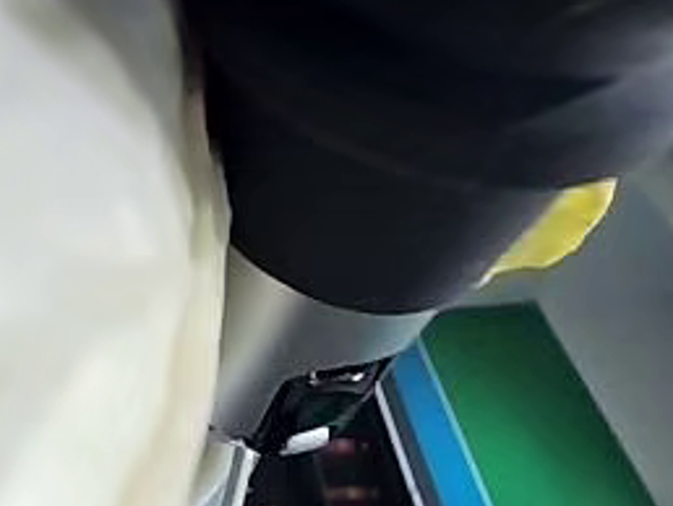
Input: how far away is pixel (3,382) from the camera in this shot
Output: 0.085m.
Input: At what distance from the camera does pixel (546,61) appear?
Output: 0.069m.
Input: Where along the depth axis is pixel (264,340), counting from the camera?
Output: 0.096m.
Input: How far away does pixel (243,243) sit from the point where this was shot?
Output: 0.086m.
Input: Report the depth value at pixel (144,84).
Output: 0.072m.
